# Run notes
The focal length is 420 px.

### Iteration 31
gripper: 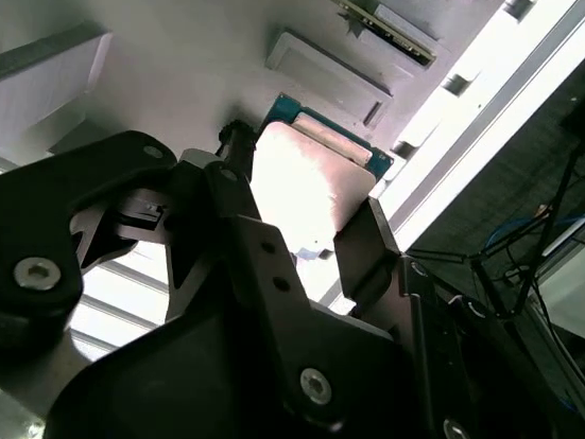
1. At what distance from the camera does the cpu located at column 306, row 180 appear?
0.144 m
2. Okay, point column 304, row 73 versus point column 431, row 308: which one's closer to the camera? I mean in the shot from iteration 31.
point column 431, row 308

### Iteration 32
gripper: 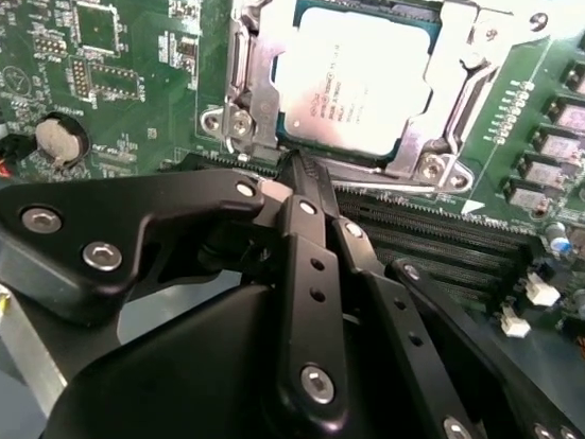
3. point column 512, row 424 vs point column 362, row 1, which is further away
point column 362, row 1

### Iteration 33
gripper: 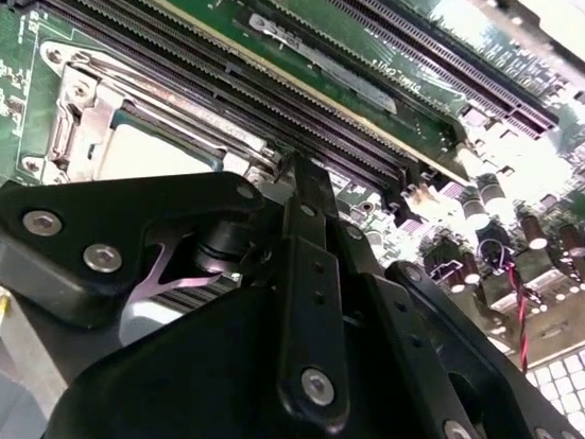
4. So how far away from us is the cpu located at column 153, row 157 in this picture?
0.155 m
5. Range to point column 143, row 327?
0.234 m
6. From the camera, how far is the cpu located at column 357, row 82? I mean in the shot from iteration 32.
0.133 m
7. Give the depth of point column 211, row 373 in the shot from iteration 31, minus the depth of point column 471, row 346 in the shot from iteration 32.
-0.035 m
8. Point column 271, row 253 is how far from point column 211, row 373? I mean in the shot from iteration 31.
0.029 m
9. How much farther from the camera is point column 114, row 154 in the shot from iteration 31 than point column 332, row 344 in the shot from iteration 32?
0.022 m
